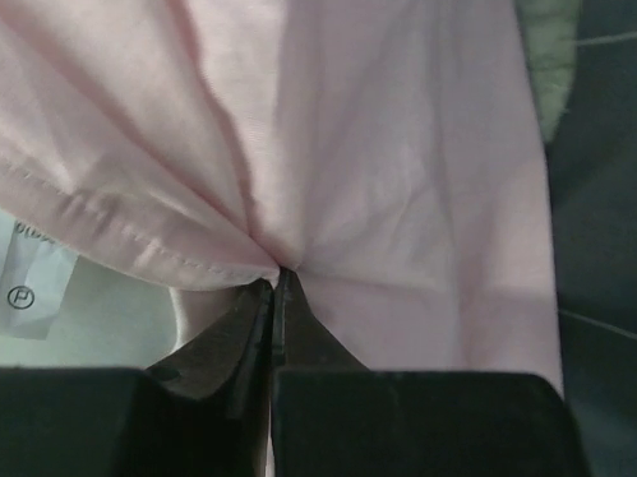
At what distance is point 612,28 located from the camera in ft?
0.48

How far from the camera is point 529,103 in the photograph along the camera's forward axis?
0.17 m

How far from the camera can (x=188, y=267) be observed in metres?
0.16

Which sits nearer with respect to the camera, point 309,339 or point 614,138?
point 309,339

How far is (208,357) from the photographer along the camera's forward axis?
0.277 ft

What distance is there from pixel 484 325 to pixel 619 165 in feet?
0.22

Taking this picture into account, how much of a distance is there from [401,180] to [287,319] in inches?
2.95

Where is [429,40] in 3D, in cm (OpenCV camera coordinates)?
(3.6, -6.5, 16.4)

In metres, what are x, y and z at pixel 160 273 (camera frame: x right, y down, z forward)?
(-0.051, 0.011, 0.158)

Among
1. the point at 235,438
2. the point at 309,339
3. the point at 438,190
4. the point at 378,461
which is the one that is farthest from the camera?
the point at 438,190

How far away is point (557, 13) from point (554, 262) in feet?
0.26

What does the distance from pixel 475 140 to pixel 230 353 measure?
0.12 meters

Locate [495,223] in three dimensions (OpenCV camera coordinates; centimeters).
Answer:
(6.1, -0.5, 17.6)

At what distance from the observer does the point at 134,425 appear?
1.31 inches

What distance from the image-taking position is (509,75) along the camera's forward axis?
0.17 meters

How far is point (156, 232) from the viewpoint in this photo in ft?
0.52

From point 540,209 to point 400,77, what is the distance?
64 millimetres

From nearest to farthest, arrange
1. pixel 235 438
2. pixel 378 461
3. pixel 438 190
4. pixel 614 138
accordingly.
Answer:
pixel 378 461 → pixel 235 438 → pixel 614 138 → pixel 438 190

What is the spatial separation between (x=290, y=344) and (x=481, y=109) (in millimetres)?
120

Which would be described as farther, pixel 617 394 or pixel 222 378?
pixel 617 394

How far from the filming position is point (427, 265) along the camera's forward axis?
6.66 inches

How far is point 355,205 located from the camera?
0.515ft

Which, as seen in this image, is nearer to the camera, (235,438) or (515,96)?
(235,438)
